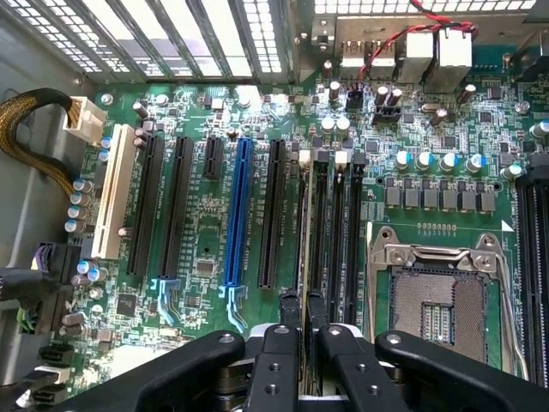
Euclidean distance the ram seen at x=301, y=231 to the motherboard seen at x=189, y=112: 112 millimeters.
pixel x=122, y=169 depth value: 214 millimeters.
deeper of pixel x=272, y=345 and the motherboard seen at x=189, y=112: The motherboard seen at x=189, y=112.
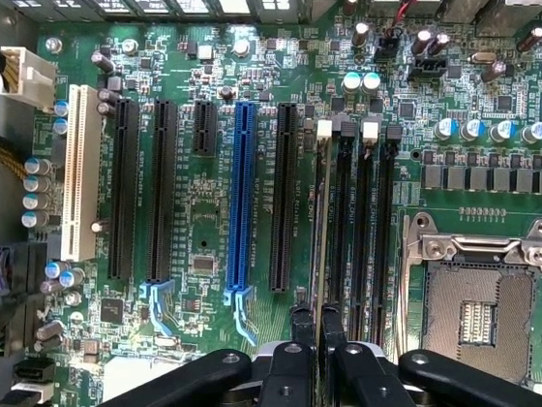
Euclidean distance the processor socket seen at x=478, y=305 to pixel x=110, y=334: 185 millimeters.
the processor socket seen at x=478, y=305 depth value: 176 millimeters.
